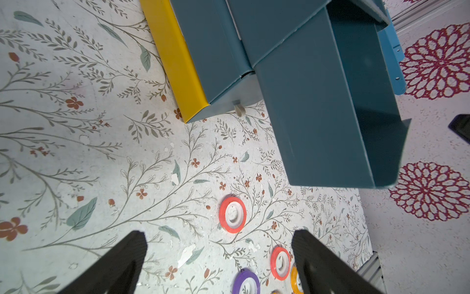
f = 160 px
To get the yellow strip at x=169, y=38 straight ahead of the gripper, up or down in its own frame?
To aim directly at the yellow strip at x=169, y=38, the end effector must shift, in its own frame, up.
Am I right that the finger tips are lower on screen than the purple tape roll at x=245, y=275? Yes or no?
No.
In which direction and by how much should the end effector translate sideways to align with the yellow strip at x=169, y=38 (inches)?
The side-to-side move that centers the gripper on the yellow strip at x=169, y=38 is 2.9 in to the left.
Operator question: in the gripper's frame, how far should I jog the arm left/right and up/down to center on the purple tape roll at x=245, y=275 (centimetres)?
Aligning the claw with the purple tape roll at x=245, y=275 in the gripper's own frame takes 3.7 cm to the right and 21.4 cm down.
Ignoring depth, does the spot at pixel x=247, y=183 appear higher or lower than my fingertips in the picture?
In the picture, the spot at pixel x=247, y=183 appears higher than the fingertips.
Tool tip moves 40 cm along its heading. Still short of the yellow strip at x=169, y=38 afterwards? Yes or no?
no
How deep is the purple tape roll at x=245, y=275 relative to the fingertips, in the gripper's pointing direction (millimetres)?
The fingertips would come level with the purple tape roll at x=245, y=275 after a forward move of 90 mm.
